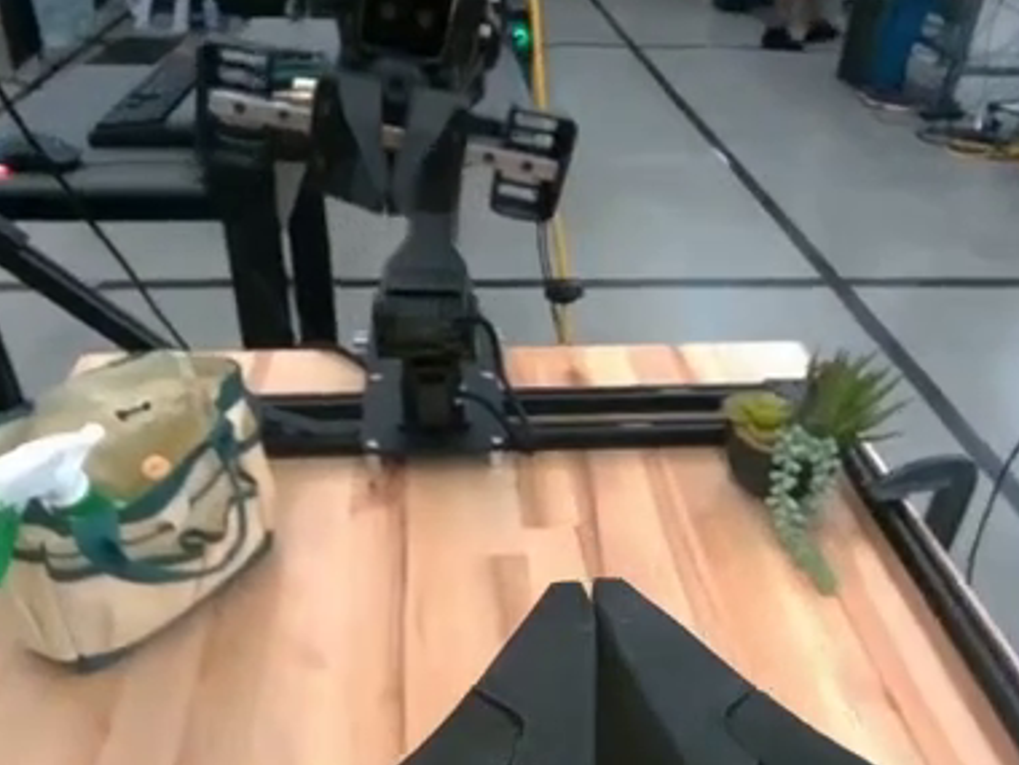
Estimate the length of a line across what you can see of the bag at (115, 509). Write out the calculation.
Physical size ≈ 17.0 cm
Endpoints: (14, 548), (262, 454)
Size in the image = √((262 − 14)² + (548 − 454)²) = 265 px
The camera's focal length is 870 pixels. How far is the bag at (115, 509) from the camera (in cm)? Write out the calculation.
Distance from the camera = focal length × physical size / size in the image = 870 × 17.0 / 265 = 55.8 cm
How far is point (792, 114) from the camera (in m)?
4.71
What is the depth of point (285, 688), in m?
0.58
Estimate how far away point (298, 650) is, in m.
0.60
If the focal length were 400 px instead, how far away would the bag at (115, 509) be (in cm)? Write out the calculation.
Distance from the camera = focal length × physical size / size in the image = 400 × 17.0 / 265 = 25.7 cm
